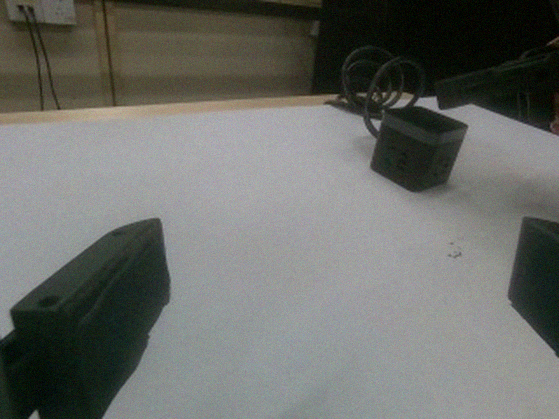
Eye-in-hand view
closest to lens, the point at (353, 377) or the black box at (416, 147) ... point at (353, 377)
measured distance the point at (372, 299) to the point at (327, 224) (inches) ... 3
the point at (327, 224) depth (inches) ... 11
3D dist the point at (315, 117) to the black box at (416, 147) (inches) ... 7
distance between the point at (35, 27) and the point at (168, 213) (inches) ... 48
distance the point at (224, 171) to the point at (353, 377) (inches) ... 8
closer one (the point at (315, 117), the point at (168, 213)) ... point at (168, 213)
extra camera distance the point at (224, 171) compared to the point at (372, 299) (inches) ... 4
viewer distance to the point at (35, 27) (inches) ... 45
